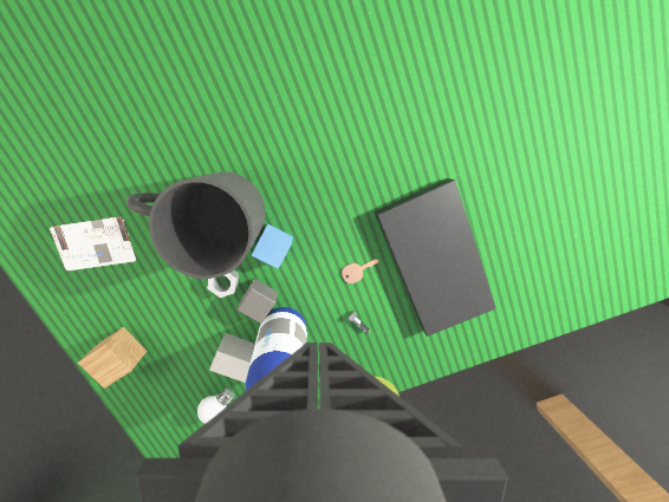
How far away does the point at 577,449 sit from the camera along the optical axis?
1358 millimetres

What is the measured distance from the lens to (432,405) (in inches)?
61.15

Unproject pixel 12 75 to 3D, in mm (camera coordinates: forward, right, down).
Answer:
(330, -325, -177)

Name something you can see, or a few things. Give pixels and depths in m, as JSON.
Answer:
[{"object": "mug", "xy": [203, 222], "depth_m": 0.383}, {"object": "cube", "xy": [272, 246], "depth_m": 0.368}, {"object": "block", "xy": [233, 357], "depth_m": 0.389}, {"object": "key", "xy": [356, 271], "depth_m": 0.416}, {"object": "bolt", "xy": [357, 321], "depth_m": 0.427}, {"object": "nut", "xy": [221, 288], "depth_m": 0.401}]

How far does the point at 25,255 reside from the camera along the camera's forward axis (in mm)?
378

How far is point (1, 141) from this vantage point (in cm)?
34.5

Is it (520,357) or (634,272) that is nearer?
(634,272)

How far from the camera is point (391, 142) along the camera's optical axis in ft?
1.254

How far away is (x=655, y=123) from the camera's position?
402 millimetres

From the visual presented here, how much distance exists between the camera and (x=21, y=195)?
0.361m

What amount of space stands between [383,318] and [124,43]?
412 millimetres

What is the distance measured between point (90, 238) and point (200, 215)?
13.4cm

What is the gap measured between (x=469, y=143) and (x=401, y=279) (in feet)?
0.557

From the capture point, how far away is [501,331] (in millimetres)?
459

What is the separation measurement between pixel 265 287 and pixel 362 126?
0.212 metres

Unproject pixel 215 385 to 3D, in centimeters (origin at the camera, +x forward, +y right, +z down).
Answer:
(44.7, -16.3, 18.5)
